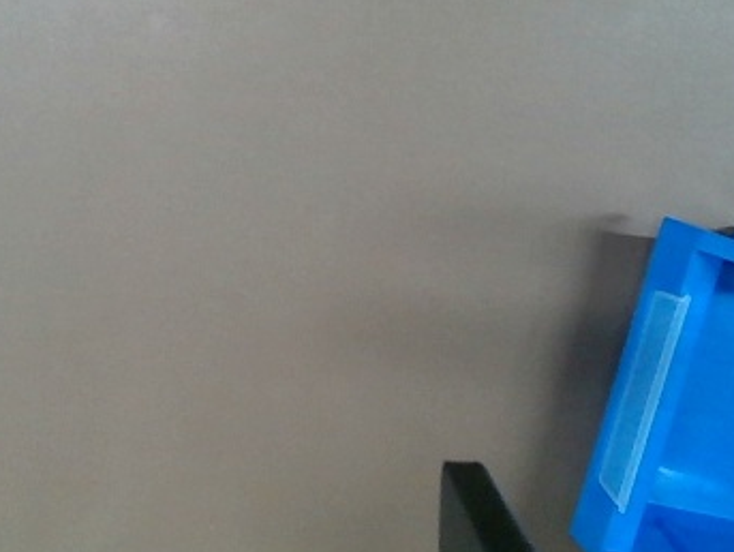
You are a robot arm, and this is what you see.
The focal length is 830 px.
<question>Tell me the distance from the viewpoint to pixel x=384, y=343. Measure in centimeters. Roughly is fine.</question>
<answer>65 cm</answer>
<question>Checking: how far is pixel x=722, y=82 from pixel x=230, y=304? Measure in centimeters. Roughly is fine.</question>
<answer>39 cm</answer>
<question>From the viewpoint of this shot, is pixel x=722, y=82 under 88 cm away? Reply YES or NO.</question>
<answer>YES</answer>
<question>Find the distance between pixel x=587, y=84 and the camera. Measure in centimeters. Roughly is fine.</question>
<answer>61 cm</answer>
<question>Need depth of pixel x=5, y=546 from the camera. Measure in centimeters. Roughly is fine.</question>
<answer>66 cm</answer>
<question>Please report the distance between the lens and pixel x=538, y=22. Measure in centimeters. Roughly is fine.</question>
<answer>60 cm</answer>
